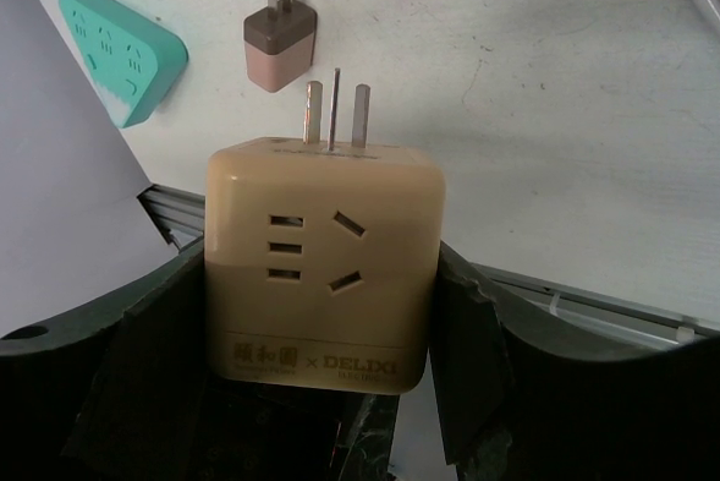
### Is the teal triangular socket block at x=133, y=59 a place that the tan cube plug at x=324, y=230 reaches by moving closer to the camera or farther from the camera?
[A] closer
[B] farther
B

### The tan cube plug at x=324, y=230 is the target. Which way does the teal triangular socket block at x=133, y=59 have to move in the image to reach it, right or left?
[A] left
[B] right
B

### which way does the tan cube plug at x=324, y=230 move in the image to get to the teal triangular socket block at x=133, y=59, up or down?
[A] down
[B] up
B

